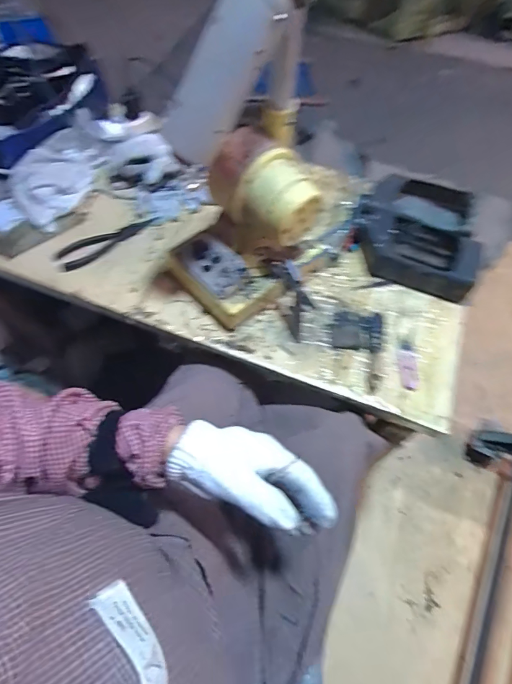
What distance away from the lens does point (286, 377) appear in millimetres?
625

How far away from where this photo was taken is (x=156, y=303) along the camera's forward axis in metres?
0.663

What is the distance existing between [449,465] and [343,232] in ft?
2.310

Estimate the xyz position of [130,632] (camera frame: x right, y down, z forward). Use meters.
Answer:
(-0.071, 0.164, 0.224)

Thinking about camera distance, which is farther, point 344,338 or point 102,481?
point 344,338

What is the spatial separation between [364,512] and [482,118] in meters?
1.842

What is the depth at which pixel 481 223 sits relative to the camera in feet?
4.503

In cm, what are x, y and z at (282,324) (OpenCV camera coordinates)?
(4.5, -2.9, 66.2)

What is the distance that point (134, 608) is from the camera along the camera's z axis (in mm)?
239

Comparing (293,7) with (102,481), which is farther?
(293,7)

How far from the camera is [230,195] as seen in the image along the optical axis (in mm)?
552

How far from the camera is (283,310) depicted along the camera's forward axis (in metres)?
0.676

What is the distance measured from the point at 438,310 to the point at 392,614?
707 millimetres

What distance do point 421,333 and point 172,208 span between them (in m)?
0.515

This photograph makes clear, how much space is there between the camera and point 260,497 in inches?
12.50

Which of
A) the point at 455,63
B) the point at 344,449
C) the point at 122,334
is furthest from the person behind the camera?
the point at 455,63

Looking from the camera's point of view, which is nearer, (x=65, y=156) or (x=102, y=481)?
(x=102, y=481)

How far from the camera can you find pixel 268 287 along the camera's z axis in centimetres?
63.7

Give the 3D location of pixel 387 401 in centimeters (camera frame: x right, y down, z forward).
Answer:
(20.1, 9.1, 61.0)

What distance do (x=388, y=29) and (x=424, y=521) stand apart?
229.5 centimetres

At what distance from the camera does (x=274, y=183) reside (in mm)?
535

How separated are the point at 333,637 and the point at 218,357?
0.702 meters

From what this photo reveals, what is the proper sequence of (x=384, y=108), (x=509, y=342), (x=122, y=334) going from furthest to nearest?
1. (x=384, y=108)
2. (x=509, y=342)
3. (x=122, y=334)
